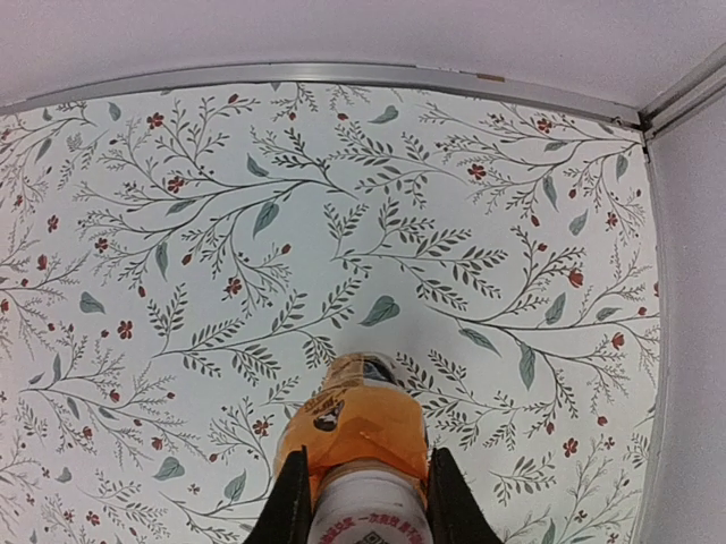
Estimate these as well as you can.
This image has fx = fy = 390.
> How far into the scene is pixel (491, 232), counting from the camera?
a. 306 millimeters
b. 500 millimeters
a
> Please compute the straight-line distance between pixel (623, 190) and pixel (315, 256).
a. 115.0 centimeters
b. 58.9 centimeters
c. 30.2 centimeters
c
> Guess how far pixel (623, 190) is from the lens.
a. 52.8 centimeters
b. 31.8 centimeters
b
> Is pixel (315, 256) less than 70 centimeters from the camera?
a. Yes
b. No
a
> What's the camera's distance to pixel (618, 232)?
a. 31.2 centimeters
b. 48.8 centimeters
a
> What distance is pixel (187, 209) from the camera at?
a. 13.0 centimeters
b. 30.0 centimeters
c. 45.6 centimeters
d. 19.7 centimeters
b
